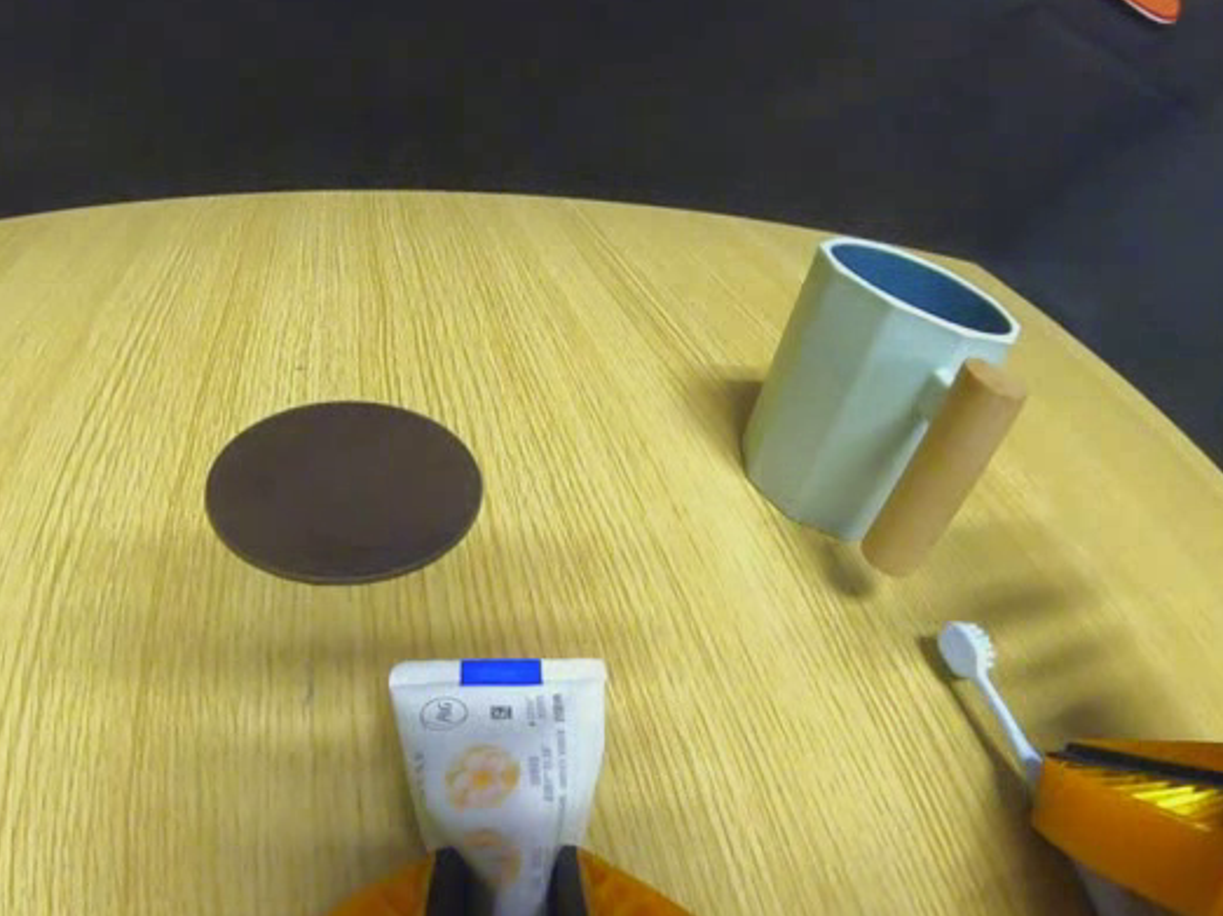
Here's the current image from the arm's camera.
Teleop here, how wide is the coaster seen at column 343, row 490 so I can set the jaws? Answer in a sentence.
The physical width of the coaster seen at column 343, row 490 comes out to 9.5cm.
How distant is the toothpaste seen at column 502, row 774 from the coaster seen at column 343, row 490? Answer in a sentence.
In the real scene, the coaster seen at column 343, row 490 and the toothpaste seen at column 502, row 774 are separated by 14.2cm, point to point.
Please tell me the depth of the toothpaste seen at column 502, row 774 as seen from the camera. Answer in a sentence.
The distance between the camera and the toothpaste seen at column 502, row 774 comes out to 13.4cm.
